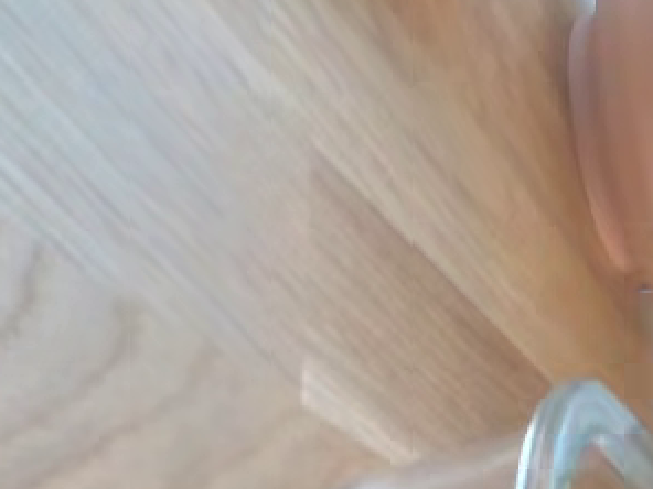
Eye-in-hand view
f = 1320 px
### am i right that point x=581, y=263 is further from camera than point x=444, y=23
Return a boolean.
True

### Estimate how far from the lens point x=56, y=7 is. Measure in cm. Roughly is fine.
19cm

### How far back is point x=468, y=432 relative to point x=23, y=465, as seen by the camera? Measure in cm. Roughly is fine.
14cm

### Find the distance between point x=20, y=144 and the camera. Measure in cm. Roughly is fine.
17cm

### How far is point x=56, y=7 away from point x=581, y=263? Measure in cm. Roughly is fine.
26cm

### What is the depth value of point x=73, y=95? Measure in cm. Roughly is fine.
18cm

